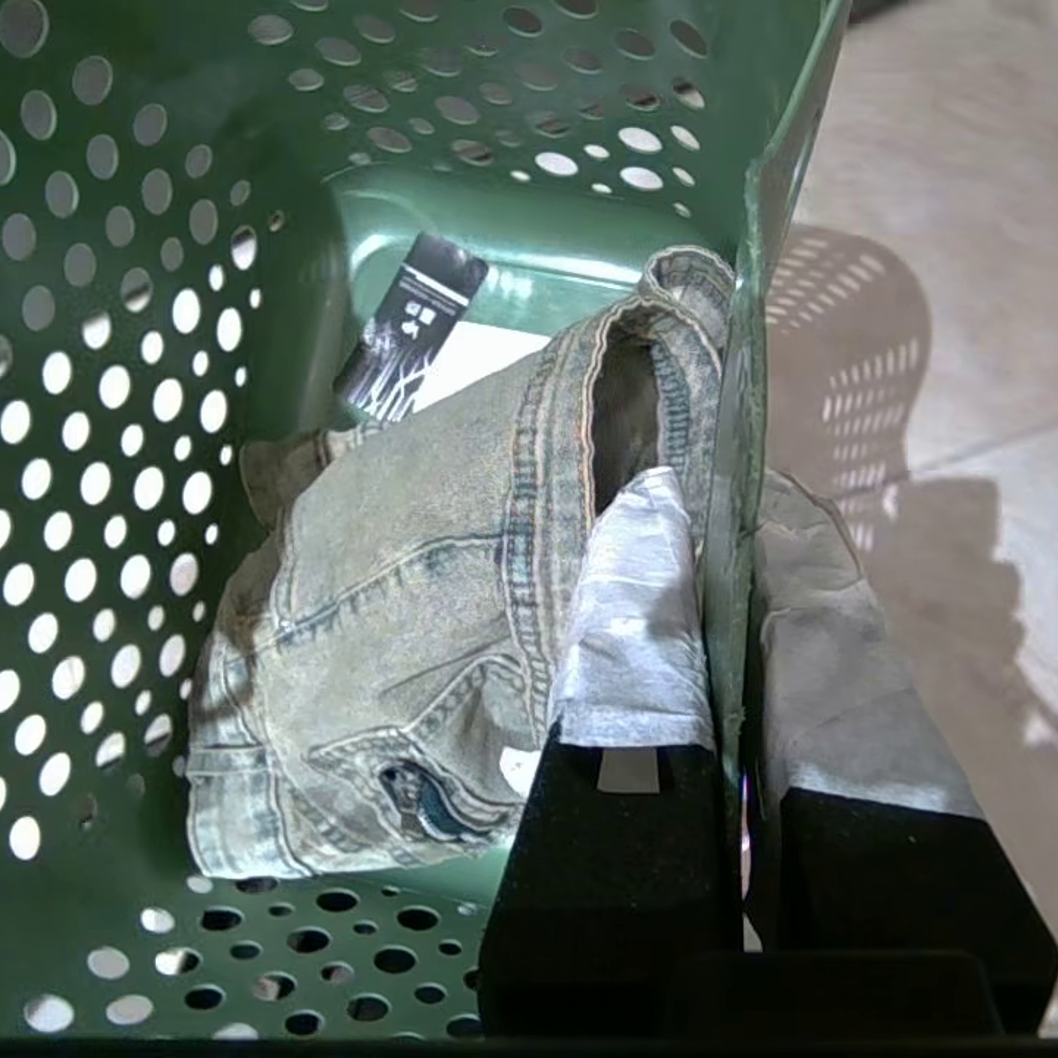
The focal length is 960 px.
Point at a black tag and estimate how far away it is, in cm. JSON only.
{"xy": [440, 274], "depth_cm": 39.2}
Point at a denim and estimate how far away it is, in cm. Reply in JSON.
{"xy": [354, 688], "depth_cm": 27.4}
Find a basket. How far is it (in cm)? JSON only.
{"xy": [60, 215], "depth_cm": 24.3}
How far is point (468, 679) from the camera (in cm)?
25.4
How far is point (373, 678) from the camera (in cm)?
26.9
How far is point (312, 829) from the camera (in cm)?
29.5
